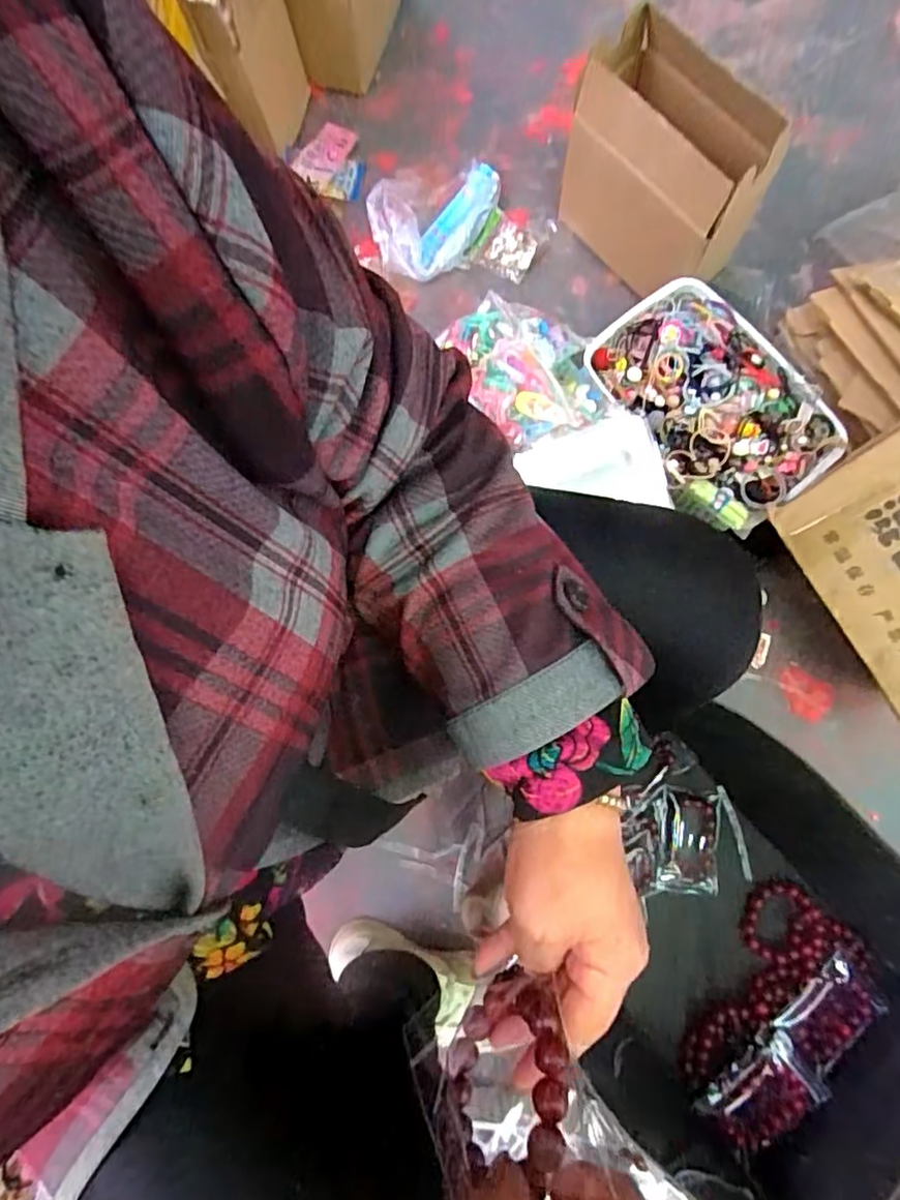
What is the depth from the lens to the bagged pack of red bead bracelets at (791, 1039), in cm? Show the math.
Opposite edges: (874, 981), (724, 1136)
True size across the view ~ 23.1 cm
Size in pixels = sqrt((874 - 724)**2 + (1136 - 981)**2) = 216 px
Focal length ~ 620 px
Depth = focal length * true size / size in pixels = 620 * 23.1 / 216 = 66.3 cm
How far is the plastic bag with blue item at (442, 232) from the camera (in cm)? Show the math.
Opposite edges: (366, 205), (498, 205)
True size across the view ~ 18.2 cm
Size in pixels = 498 - 366 = 132 px
Depth = focal length * true size / size in pixels = 620 * 18.2 / 132 = 85.5 cm
